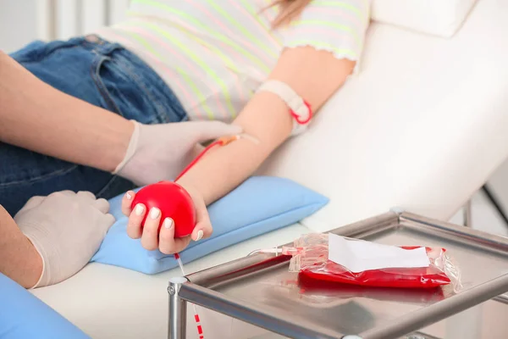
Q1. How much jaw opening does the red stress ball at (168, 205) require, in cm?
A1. 7.2 cm

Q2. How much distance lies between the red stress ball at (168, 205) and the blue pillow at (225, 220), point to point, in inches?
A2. 7.5 in

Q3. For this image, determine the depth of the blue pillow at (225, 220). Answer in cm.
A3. 143.5 cm

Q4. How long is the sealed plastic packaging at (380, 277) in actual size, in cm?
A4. 19.6 cm

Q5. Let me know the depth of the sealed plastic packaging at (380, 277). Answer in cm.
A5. 121.3 cm

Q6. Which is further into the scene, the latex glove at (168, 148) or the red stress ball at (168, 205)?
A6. the latex glove

